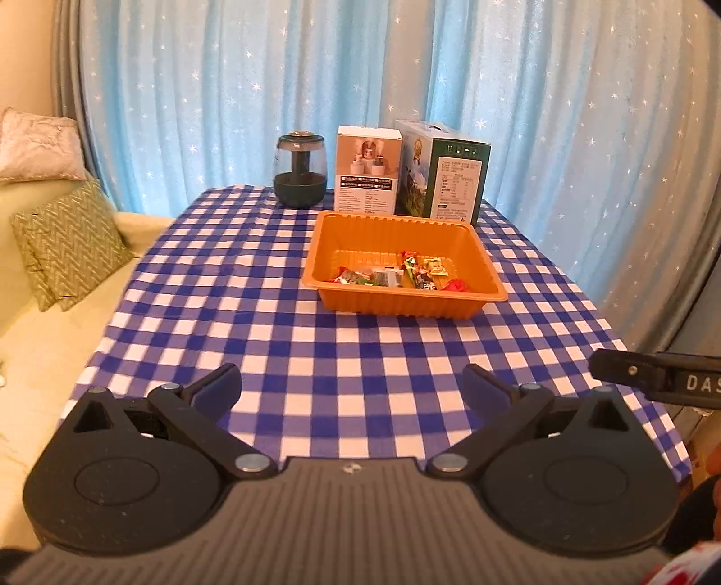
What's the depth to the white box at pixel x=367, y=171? 68.9 cm
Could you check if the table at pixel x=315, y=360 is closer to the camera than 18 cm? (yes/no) No
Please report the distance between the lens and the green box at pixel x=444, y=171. 61.0 cm
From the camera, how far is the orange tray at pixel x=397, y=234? 59.0 cm
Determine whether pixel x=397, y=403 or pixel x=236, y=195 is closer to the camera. Pixel x=397, y=403
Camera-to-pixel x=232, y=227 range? 66.5 cm
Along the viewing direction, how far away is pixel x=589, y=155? 77.7 cm
